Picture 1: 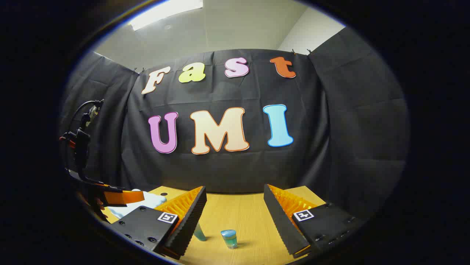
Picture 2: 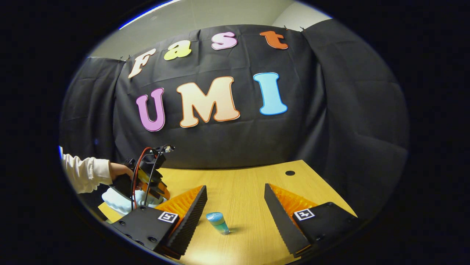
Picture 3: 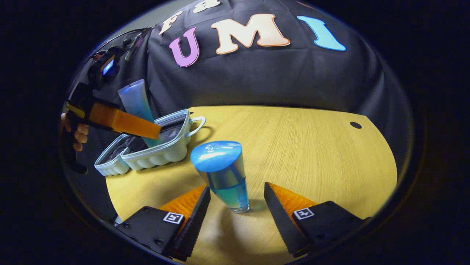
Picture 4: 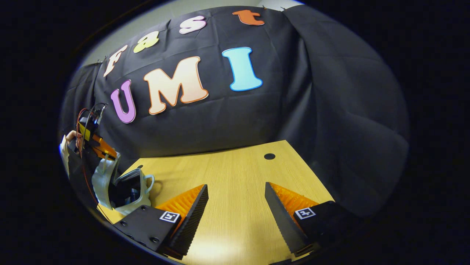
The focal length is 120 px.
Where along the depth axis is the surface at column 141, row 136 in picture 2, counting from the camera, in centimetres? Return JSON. {"estimate_cm": 65.6}
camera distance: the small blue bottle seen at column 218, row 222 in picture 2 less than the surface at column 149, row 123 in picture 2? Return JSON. {"estimate": true}
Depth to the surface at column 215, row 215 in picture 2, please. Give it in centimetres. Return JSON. {"estimate_cm": 21.9}
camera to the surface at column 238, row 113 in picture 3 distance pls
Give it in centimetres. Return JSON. {"estimate_cm": 51.0}
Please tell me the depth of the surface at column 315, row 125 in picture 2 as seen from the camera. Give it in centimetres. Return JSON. {"estimate_cm": 65.8}
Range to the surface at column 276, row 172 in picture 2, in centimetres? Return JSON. {"estimate_cm": 60.0}
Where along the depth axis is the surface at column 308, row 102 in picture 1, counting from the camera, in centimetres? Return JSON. {"estimate_cm": 70.4}
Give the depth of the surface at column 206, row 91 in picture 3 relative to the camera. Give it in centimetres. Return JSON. {"estimate_cm": 62.9}
